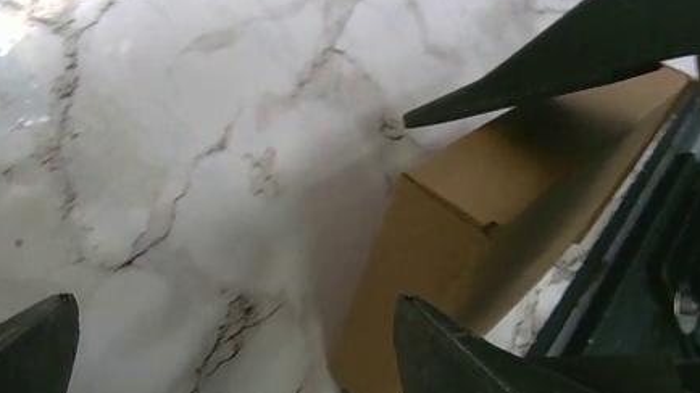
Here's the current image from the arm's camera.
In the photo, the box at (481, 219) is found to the right of the gripper.
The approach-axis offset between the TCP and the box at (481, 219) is 11 mm.
